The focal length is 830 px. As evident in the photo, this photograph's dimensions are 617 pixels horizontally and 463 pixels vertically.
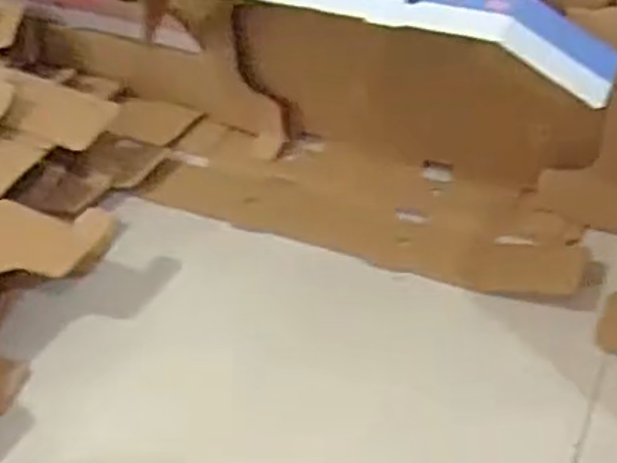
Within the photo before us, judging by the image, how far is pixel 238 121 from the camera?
109.1 cm

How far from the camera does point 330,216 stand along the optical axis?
39.91 inches

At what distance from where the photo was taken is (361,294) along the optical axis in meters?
0.893

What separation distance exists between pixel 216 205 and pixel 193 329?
7.48 inches

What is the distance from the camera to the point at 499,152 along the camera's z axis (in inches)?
38.10

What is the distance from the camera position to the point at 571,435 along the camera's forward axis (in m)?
0.737

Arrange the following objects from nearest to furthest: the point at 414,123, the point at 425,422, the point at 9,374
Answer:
1. the point at 425,422
2. the point at 9,374
3. the point at 414,123

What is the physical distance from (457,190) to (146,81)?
1.698ft

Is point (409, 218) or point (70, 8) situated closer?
point (409, 218)

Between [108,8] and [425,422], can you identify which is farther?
[108,8]

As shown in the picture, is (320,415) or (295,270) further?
(295,270)

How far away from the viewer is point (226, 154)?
1.089 meters

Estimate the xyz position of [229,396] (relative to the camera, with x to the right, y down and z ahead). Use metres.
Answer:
(-0.075, 0.158, 0.816)

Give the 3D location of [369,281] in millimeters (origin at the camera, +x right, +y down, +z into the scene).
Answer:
(67, 54, 906)

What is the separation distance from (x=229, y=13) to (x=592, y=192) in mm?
471

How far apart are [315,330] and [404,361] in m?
0.100

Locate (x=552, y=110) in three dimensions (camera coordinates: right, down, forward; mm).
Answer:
(266, -133, 889)

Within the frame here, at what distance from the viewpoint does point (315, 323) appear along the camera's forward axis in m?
0.872

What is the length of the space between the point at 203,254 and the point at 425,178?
0.915 feet

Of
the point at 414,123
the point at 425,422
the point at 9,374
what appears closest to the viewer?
the point at 425,422

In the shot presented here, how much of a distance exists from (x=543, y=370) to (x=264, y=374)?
0.894 feet

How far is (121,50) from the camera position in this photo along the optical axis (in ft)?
4.039

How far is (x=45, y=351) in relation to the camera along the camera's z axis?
0.884 m
